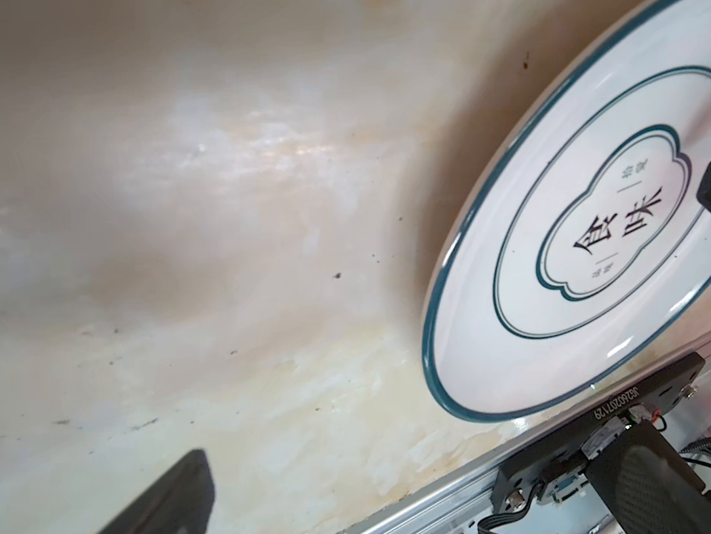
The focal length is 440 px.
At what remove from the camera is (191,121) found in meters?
0.09

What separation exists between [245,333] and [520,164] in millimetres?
89

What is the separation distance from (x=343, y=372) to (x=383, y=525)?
0.15 m

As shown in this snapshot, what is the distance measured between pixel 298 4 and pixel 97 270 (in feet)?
0.22

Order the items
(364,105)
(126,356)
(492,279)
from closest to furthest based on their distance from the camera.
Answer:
(364,105) → (126,356) → (492,279)

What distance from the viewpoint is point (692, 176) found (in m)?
0.16

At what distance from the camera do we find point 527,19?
3.94 inches

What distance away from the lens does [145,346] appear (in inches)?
4.81

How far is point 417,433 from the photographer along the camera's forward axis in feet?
0.70

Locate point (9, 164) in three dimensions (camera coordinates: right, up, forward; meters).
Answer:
(-0.060, 0.017, 0.086)

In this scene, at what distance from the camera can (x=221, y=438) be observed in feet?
0.52

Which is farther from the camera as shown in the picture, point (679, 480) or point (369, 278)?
point (369, 278)

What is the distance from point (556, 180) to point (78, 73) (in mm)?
123

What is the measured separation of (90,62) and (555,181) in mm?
122

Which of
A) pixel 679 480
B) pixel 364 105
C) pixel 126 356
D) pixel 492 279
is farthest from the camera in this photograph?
pixel 492 279

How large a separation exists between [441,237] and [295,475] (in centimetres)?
11.3

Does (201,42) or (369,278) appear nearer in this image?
(201,42)

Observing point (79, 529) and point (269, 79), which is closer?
point (269, 79)

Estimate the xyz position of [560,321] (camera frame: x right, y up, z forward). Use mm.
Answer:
(93, -22, 190)

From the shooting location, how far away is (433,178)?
121 millimetres

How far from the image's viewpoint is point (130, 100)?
0.278ft

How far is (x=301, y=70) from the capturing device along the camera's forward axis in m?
0.09

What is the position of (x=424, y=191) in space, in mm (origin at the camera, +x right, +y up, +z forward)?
(20, 21, 123)
